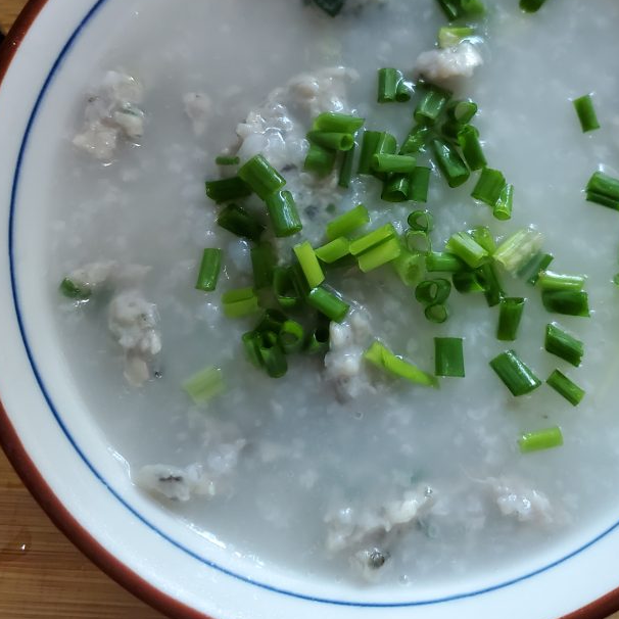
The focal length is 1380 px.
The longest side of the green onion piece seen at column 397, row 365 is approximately 0.6 inches.
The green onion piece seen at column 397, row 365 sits 10.8 inches from the camera.
